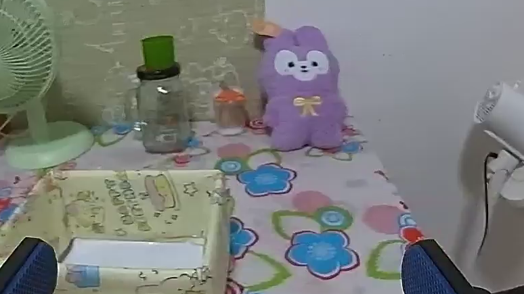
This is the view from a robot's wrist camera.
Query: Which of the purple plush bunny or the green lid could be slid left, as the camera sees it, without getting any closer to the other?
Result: the green lid
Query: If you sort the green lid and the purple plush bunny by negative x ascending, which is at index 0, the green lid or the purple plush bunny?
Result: the purple plush bunny
